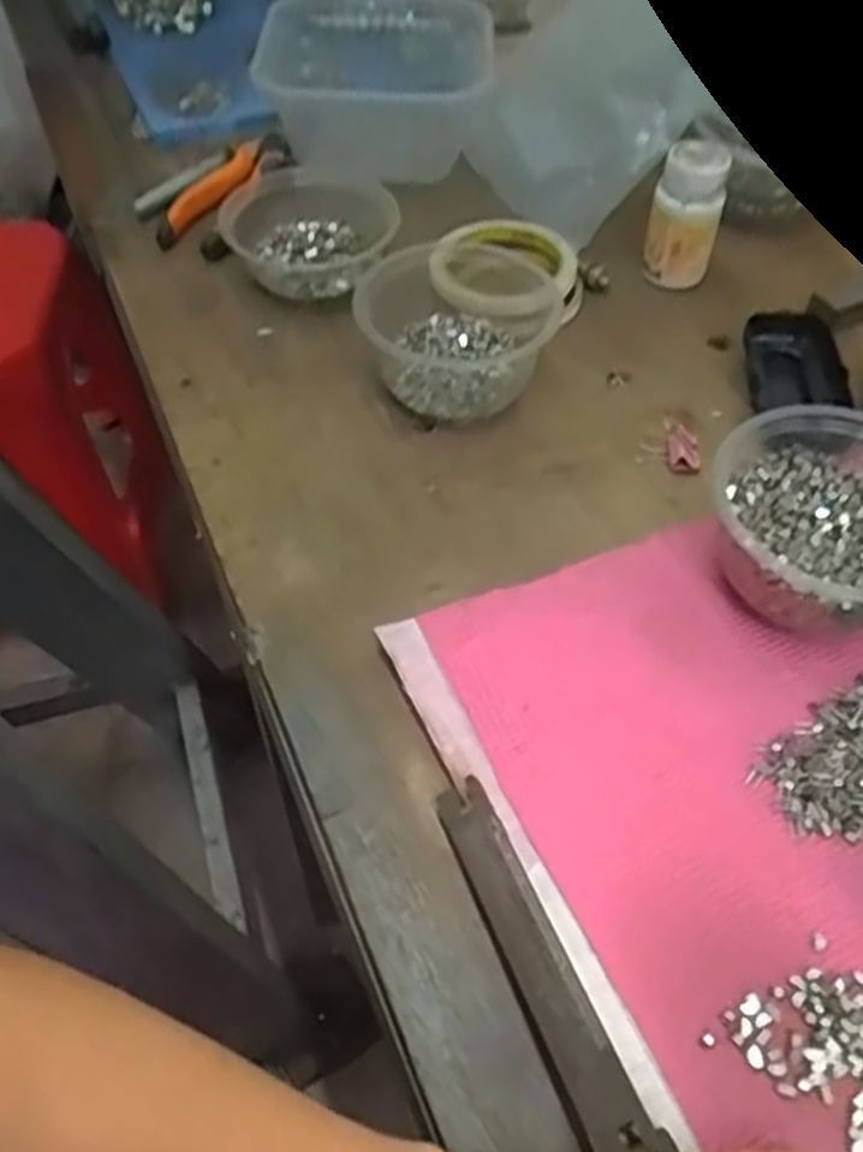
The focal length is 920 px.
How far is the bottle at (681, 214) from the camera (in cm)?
61.2
